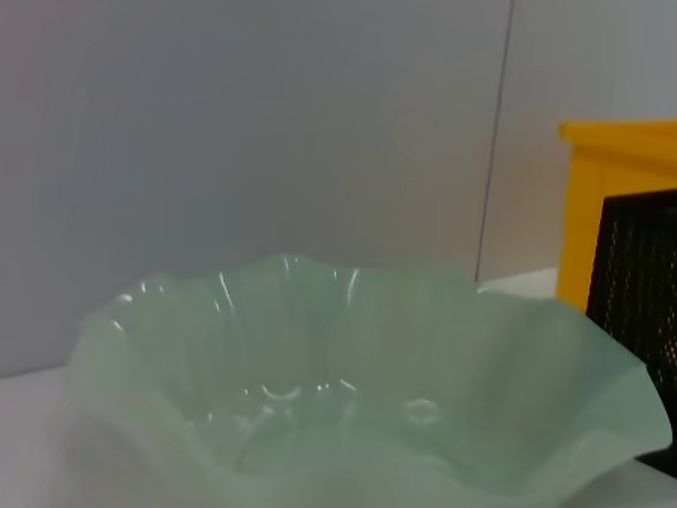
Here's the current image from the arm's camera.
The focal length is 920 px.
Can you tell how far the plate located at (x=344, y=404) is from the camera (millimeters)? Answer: 422 mm
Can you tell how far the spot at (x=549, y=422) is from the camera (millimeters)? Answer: 376 mm
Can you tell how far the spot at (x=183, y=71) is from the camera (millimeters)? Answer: 456 mm
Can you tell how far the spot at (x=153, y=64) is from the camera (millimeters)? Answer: 445 mm
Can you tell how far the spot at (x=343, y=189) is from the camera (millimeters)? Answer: 540 mm
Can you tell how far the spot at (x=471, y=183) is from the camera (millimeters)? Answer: 611 mm
